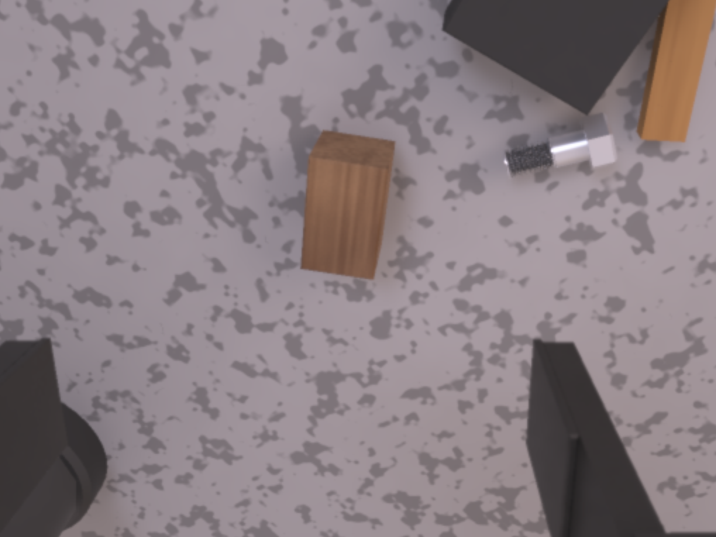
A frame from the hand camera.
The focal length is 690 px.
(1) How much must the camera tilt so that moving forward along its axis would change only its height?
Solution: 32 deg
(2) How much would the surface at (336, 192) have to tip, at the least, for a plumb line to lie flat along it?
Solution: 90 deg
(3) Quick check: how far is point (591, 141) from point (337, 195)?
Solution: 3.7 inches
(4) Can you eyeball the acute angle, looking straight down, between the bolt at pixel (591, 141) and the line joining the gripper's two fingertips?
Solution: 17 deg
